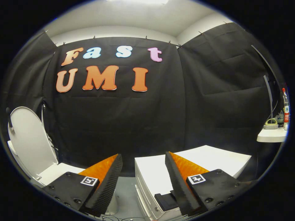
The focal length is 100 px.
Give the 3D distance separating the black cloth wall at (128, 122) and the point at (199, 124). No need to be exact.
The distance is about 0.78 m.

The point at (73, 171) is how far from the camera? No need to be exact.
I'd estimate 0.43 m.

Give the 3D distance separating the point at (73, 171) and the point at (142, 108). No need to be exact.
roughly 0.95 m

I want to know how far the black cloth wall at (128, 122) is from the camera. No need to be exact.
1.05 m from the camera.

how far is it the point at (165, 125) to the point at (193, 61)
No need to be exact.
1.04 m

The point at (181, 60) from the point at (80, 95), distance? No need to be exact.
Around 1.42 m.

What's the depth to the point at (181, 60)? No need to be exact.
The point at (181, 60) sits about 1.24 m away.

